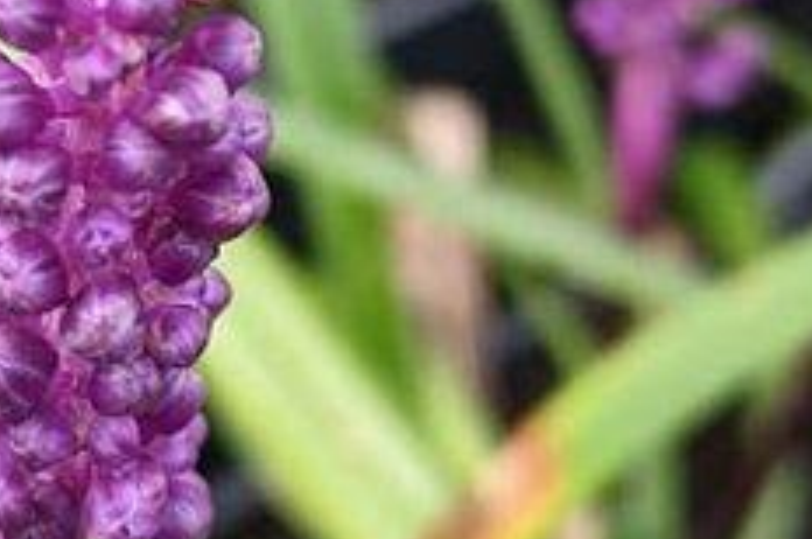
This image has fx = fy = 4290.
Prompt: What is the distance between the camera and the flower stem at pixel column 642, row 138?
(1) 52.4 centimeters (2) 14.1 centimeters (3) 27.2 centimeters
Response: (1) 52.4 centimeters

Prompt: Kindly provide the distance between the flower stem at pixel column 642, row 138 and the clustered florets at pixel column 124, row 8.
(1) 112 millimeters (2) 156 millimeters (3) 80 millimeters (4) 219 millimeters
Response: (4) 219 millimeters

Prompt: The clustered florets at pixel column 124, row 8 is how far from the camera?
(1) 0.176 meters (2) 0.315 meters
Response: (2) 0.315 meters

